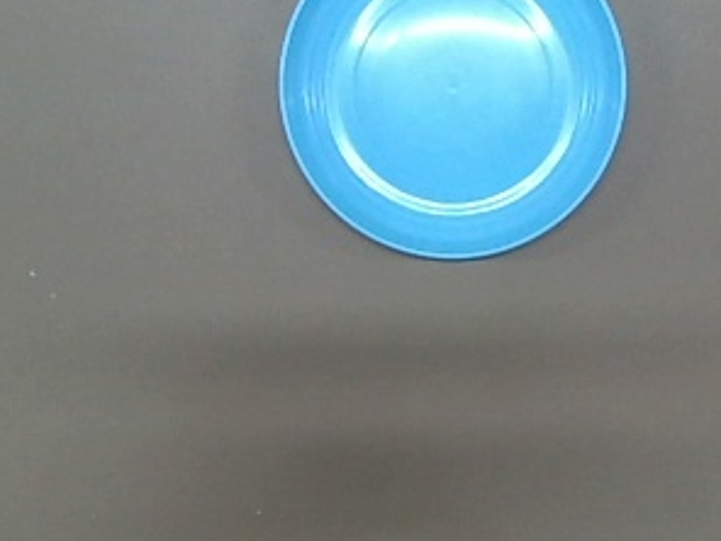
Where along the depth axis is the round blue plate at (456, 86), counting from the camera?
Answer: Maybe 547mm.
Q: distance between the round blue plate at (456, 86) and the spot at (276, 210)?
Answer: Roughly 131mm in a straight line.
The spot at (10, 381) closer than the spot at (602, 52)? Write 1 for yes and 0 for no.
Answer: 0
Less than 1200mm between the lens and the spot at (281, 242)? Write 1 for yes and 0 for no.
Answer: 1
What's the depth to the spot at (334, 366)?
Answer: About 587mm from the camera.
Tell me the distance between the camera and the spot at (317, 508).
Answer: 601mm.
What distance separates the spot at (276, 210) from the camera?
Answer: Depth: 575mm.
